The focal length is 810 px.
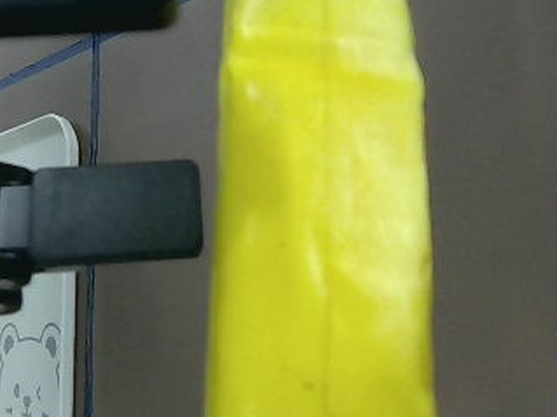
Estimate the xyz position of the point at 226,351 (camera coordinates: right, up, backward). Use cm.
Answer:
(-0.7, -2.0, -11.6)

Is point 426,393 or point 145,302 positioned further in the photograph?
point 145,302

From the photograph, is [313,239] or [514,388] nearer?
[313,239]

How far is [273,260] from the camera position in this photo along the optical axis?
0.379 ft

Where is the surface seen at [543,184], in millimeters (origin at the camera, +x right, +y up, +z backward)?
(106, 10, -333)

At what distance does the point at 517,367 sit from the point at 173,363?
225 mm

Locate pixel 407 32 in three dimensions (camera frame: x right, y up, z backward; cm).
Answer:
(2.1, 2.8, -12.8)

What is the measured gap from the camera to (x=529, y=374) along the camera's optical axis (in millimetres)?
334

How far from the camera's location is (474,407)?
0.35 metres

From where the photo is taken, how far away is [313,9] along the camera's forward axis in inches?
4.86

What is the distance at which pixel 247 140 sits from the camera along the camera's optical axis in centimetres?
12.0

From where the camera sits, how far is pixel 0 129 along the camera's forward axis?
691 mm

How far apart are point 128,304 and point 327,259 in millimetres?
434

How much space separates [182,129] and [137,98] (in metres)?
0.06

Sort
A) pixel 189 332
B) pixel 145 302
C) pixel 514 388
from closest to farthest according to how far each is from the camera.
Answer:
pixel 514 388 → pixel 189 332 → pixel 145 302

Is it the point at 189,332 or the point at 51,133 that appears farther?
the point at 51,133

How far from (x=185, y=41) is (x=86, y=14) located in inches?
15.41

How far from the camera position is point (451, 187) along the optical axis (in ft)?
1.19

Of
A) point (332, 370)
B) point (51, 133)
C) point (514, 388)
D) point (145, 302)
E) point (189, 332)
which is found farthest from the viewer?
point (51, 133)

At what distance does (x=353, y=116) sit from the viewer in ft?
0.39

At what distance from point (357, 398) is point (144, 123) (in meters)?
0.44

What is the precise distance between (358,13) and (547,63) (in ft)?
0.76

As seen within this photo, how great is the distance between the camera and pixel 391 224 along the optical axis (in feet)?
0.39
